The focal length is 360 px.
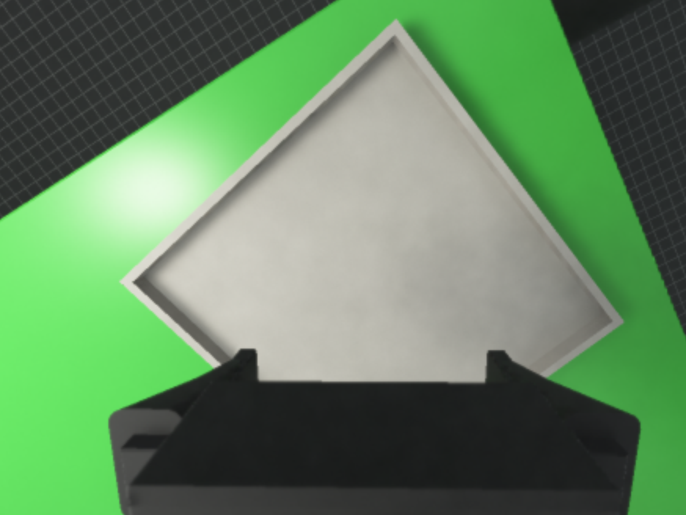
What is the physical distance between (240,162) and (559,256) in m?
0.219

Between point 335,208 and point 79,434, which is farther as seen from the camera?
point 79,434

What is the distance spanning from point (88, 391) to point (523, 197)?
338mm

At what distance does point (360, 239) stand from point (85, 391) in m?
0.236

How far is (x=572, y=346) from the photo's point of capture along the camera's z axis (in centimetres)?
24.5

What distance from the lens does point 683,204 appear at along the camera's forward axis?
0.829 m

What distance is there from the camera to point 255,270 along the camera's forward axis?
251mm

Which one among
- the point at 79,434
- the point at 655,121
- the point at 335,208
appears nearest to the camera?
the point at 335,208

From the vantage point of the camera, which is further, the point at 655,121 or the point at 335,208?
the point at 655,121

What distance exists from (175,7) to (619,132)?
1.028 metres

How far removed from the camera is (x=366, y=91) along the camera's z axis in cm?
21.8

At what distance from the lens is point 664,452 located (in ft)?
0.914

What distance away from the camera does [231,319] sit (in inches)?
10.30

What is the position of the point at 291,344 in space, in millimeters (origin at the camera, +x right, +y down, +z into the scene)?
(-37, 62, 265)

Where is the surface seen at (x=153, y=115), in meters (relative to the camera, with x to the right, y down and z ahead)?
(-0.428, -0.323, 0.839)

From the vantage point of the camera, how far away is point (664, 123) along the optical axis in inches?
30.87

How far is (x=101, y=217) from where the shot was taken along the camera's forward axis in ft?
0.820
